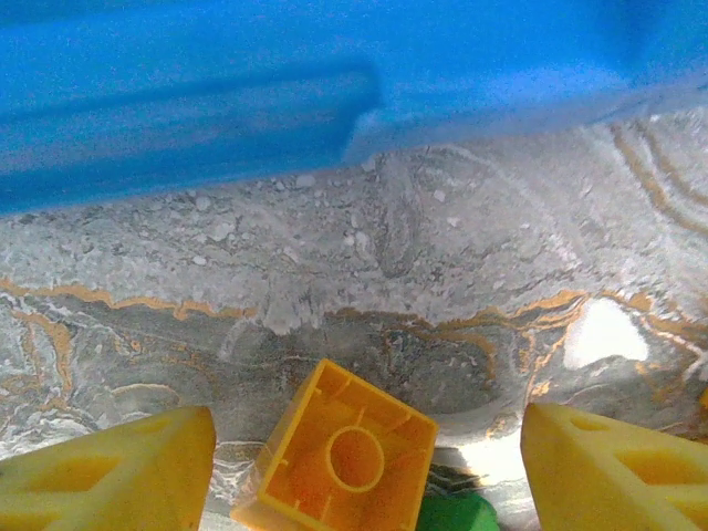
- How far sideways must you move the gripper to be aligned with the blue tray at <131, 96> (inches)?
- left by 1.1in
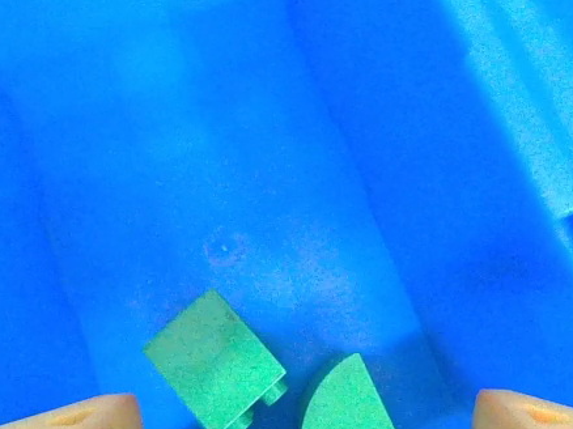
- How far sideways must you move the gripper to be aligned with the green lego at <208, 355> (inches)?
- left by 1.2in
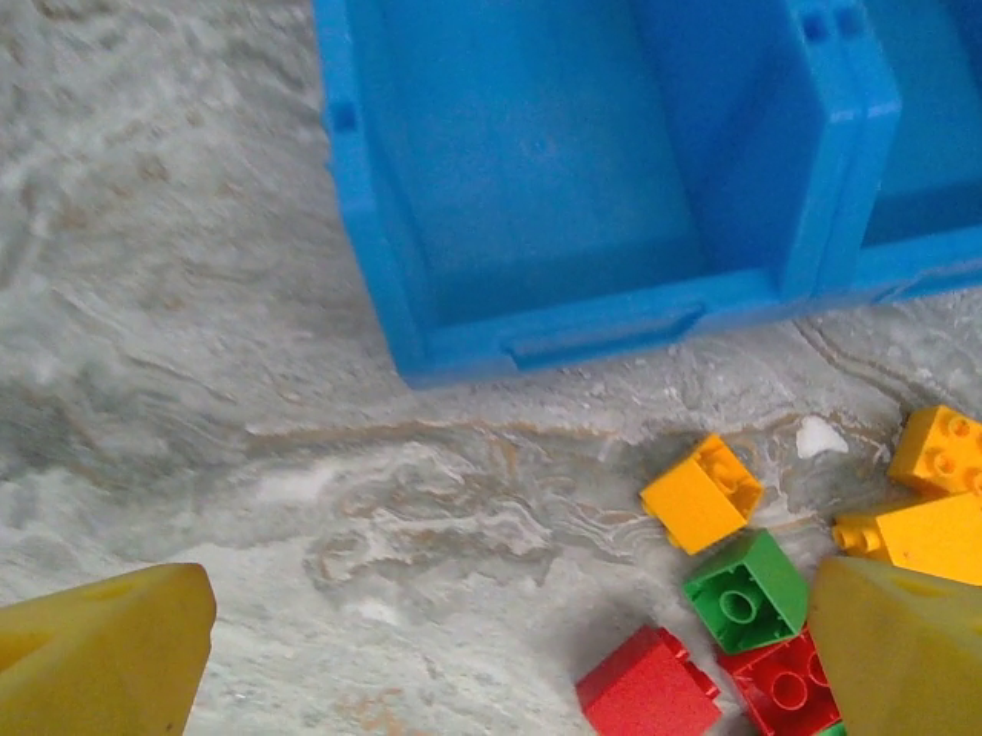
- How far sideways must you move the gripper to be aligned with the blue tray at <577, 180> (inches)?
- right by 1.3in
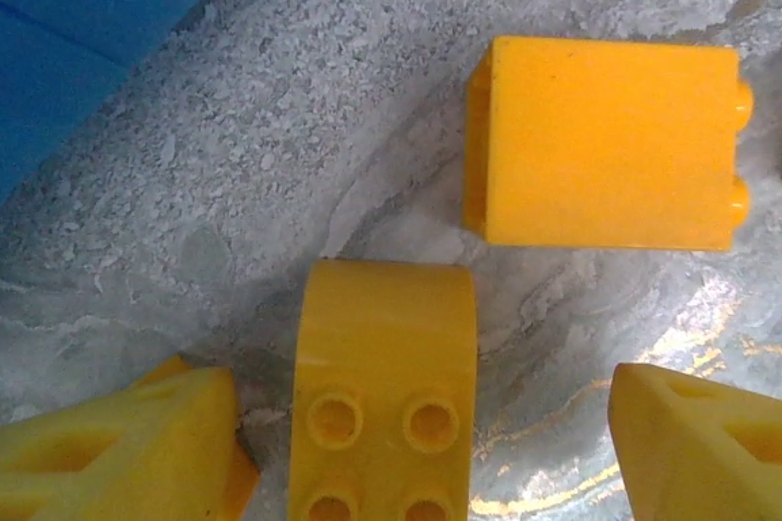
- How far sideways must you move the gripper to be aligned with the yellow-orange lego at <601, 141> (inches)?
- right by 1.1in
